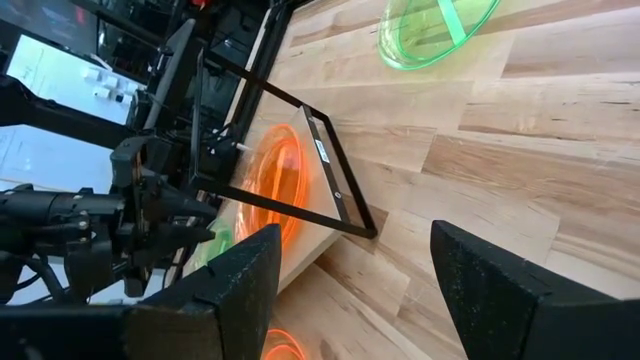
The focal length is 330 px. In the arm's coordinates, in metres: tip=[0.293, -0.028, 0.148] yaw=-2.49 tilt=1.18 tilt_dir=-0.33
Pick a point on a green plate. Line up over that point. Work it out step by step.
Green plate: at (427, 26)
Spot straight below the gripper: (557, 292)
Offset right in the image ≈ -0.034 m
Offset up in the image ≈ 0.279 m
Image right, in the arm's axes = (cos(yaw), sin(yaw)) = (cos(-2.49), sin(-2.49)) = (-0.795, -0.606)
Image up, in the arm's axes = (-sin(yaw), cos(yaw)) = (0.606, -0.795)
Move = offset right * image right + offset up * image up = -0.034 * (-0.795, -0.606) + 0.279 * (0.606, -0.795) = (0.196, -0.201) m
New position = tip + move = (0.293, -0.028) + (0.196, -0.201) = (0.489, -0.229) m
Distance to move = sqrt(0.196^2 + (-0.201)^2) = 0.281 m
Lined up already (within 0.02 m)? 0.281 >= 0.02, so no
